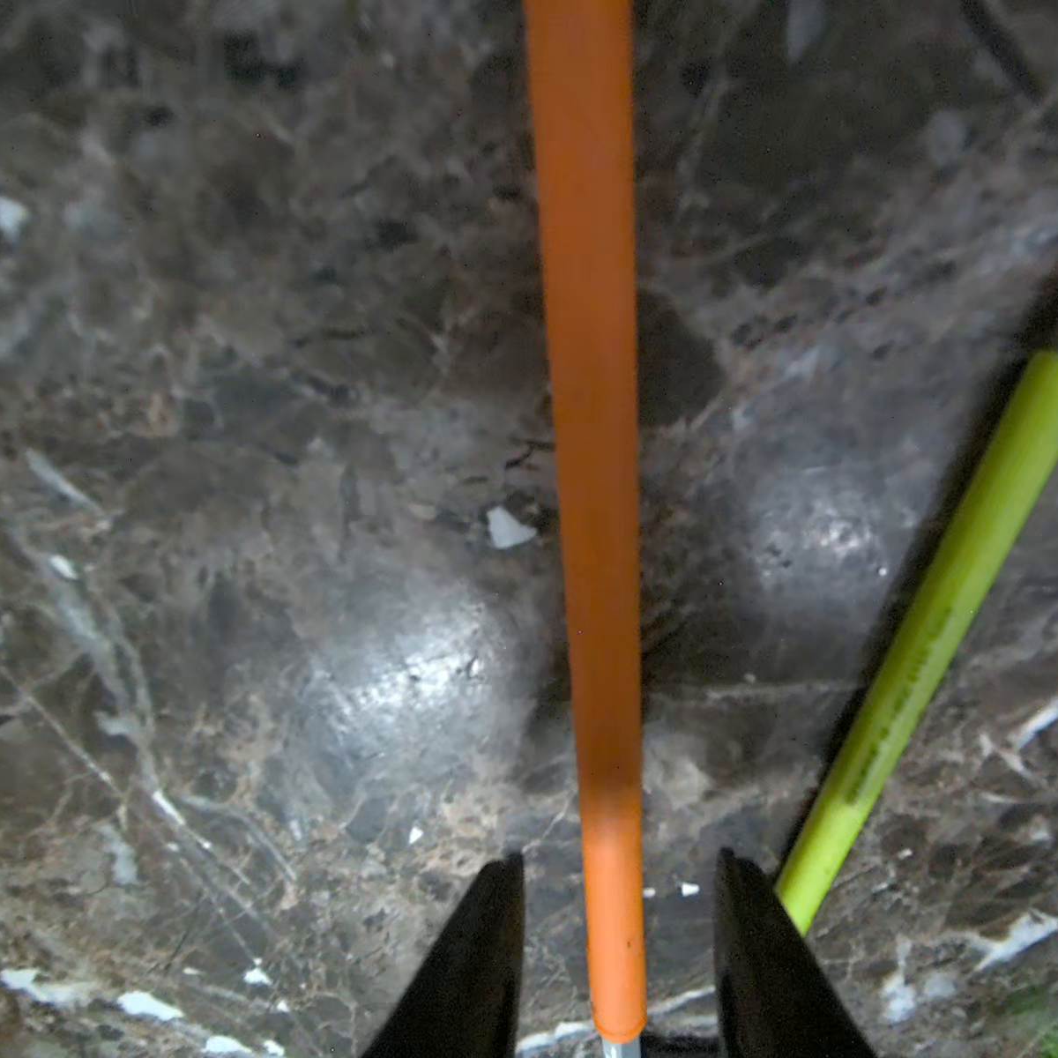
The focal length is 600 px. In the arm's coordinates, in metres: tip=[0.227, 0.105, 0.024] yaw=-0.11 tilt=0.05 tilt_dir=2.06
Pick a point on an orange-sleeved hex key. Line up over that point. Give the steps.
Orange-sleeved hex key: pixel (604, 604)
Spot straight below the gripper: (614, 866)
Error right in the image ≈ -0.002 m
Error up in the image ≈ 0.045 m
Image right, in the arm's axes = (cos(yaw), sin(yaw)) = (cos(-0.11), sin(-0.11)) = (0.994, -0.110)
Image up, in the arm's axes = (-sin(yaw), cos(yaw)) = (0.110, 0.994)
Move = error right × image right + error up × image up = -0.002 × (0.994, -0.110) + 0.045 × (0.110, 0.994) = (0.003, 0.045) m
Target = tip + move = (0.227, 0.105) + (0.003, 0.045) = (0.230, 0.150) m
Length of the move = √(0.003² + 0.045²) = 0.045 m
Lined up before the move (within 0.02 m)? 0.045 ≥ 0.02, so no
